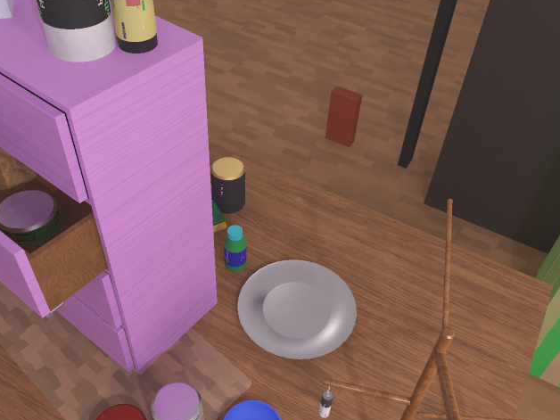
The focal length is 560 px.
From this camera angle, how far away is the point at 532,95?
176.3 centimetres

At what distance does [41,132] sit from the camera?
2.050ft

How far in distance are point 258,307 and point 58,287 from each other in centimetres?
44.2

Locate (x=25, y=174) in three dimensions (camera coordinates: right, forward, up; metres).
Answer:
(-0.396, 0.873, 0.056)

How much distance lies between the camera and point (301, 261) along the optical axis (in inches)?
45.28

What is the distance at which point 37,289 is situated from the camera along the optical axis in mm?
681

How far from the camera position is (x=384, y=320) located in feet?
3.529

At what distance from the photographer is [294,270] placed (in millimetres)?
1137

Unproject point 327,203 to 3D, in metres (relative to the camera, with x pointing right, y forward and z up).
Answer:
(0.110, 1.295, 0.014)

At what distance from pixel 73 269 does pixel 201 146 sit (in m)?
0.239

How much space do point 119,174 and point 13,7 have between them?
0.265 metres

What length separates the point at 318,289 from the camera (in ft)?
3.659

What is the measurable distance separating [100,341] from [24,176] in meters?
0.309

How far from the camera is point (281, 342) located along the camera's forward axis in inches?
40.09

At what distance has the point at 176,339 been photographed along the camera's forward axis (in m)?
1.017

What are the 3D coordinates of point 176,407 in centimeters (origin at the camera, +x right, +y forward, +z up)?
(-15.2, 81.9, -29.0)

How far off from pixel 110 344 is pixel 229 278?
0.914 feet
